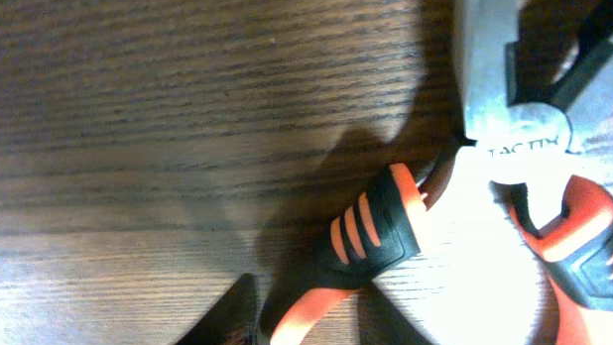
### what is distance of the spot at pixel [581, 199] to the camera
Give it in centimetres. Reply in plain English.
Along the camera's viewing axis, the spot at pixel [581, 199] is 6.4 centimeters out.

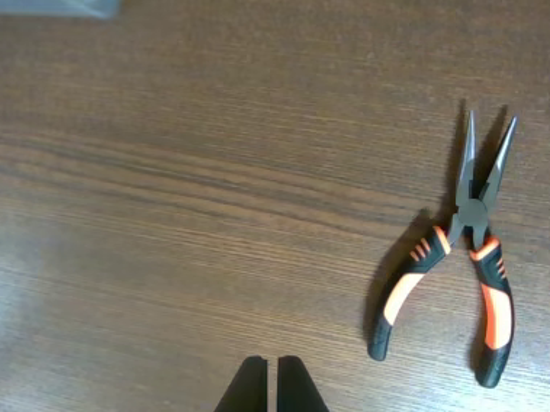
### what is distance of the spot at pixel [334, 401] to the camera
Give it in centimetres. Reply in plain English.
Along the camera's viewing axis, the spot at pixel [334, 401] is 31.3 centimeters out.

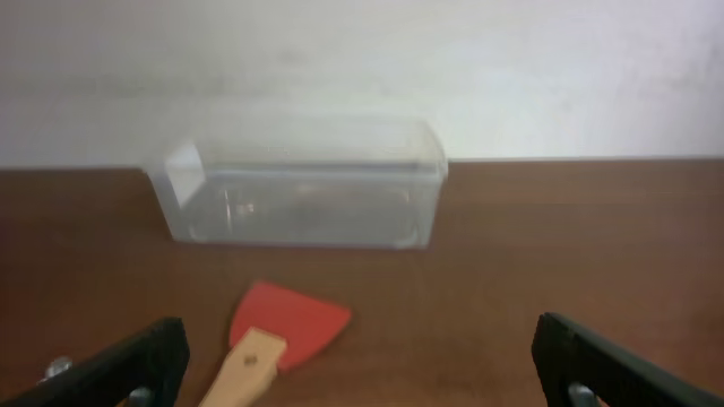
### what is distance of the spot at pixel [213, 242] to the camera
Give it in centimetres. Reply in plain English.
Along the camera's viewing axis, the spot at pixel [213, 242] is 42.1 centimeters out.

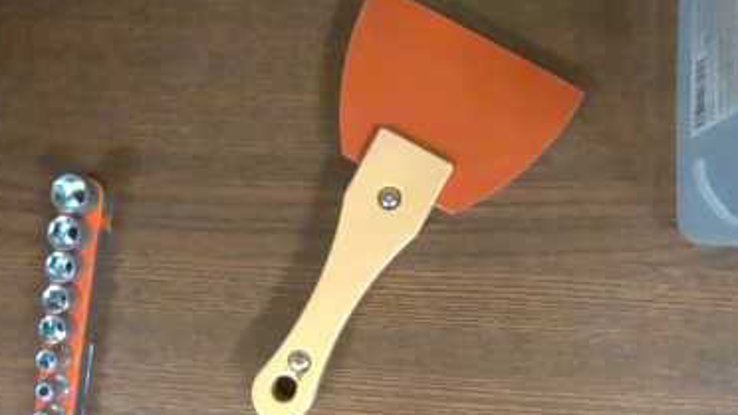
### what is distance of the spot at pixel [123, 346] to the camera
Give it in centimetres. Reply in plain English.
Along the camera's viewing axis, the spot at pixel [123, 346] is 27.9 centimeters out.

